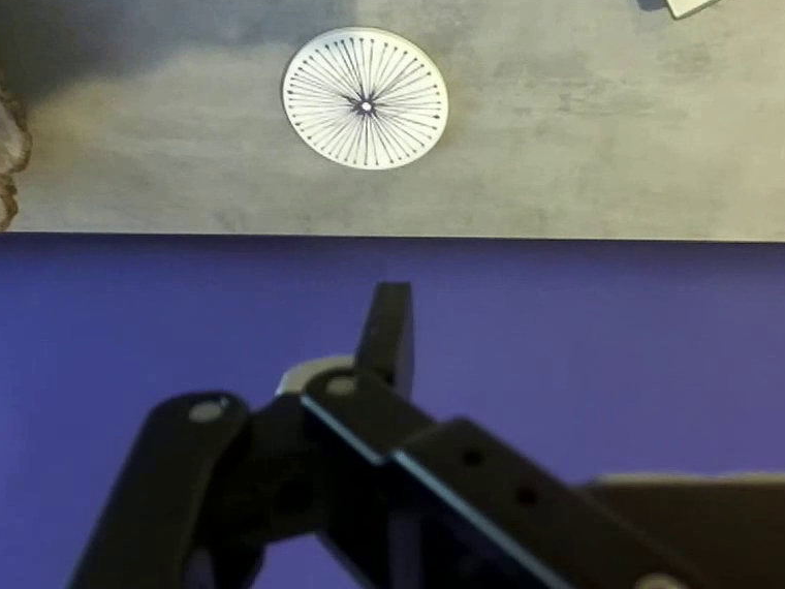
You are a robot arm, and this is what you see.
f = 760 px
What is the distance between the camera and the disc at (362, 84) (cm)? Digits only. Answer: 46.9
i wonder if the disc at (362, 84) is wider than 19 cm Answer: no
